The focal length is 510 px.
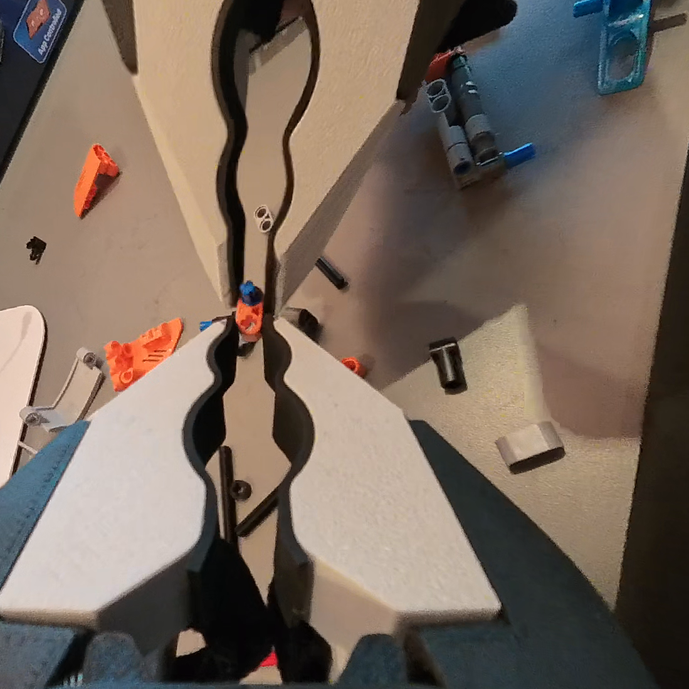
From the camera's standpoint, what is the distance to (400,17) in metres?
0.112

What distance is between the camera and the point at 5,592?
0.183 feet

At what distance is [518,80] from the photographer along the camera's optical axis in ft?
0.675

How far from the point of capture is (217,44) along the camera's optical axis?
11.3 centimetres

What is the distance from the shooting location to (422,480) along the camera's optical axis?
8.5 centimetres

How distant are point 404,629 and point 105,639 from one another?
0.119 ft

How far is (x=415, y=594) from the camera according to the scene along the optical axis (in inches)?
2.60

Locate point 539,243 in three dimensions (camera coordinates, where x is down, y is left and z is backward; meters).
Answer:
(-0.031, -0.058, -0.180)

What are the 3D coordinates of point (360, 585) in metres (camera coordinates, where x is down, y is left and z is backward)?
(0.032, -0.001, -0.065)

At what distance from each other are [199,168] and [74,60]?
35.2 cm

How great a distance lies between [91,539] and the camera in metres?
0.065

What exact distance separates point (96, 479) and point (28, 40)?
441mm

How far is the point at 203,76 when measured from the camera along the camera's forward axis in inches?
4.53

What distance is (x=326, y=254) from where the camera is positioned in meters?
0.212

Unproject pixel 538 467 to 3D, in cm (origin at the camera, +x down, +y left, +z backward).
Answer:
(3.6, -5.2, -15.5)
